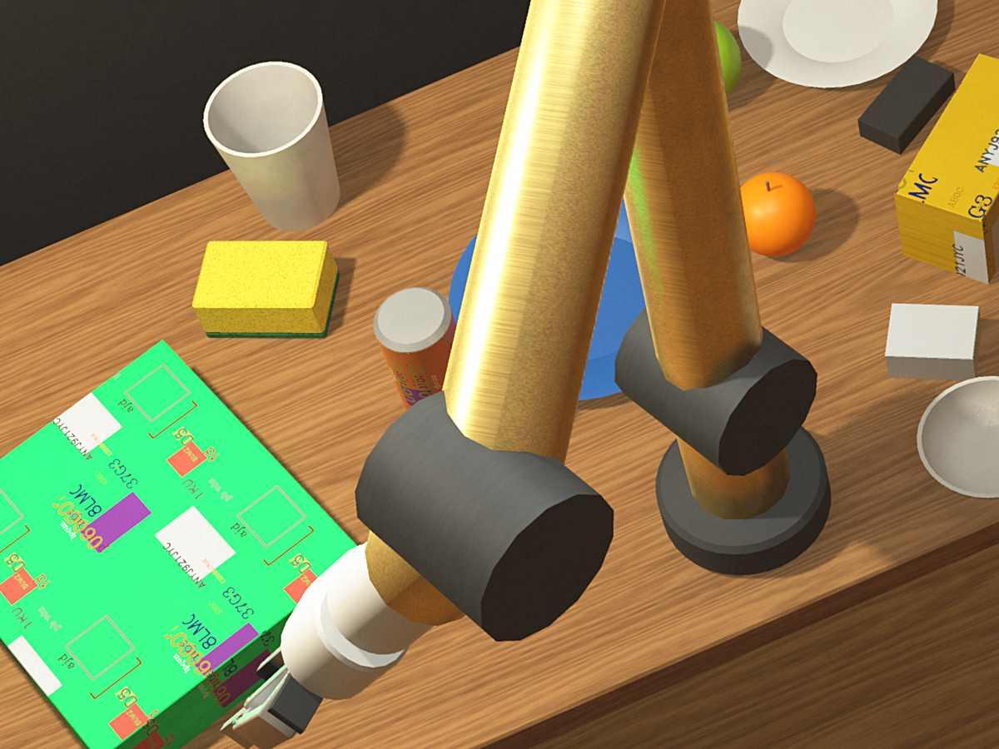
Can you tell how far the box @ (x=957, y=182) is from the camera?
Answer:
~1.95 metres
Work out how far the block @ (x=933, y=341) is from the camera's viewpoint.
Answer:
~1.93 metres
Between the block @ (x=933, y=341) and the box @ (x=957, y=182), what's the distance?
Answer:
~0.11 metres
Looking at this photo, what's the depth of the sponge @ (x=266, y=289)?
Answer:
~2.06 metres
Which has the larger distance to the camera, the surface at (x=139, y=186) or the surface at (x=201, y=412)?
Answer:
the surface at (x=139, y=186)
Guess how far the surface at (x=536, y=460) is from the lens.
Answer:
~1.37 metres
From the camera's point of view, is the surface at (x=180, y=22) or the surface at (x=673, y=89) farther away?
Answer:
the surface at (x=180, y=22)
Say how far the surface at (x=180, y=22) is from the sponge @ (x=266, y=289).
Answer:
~0.28 metres
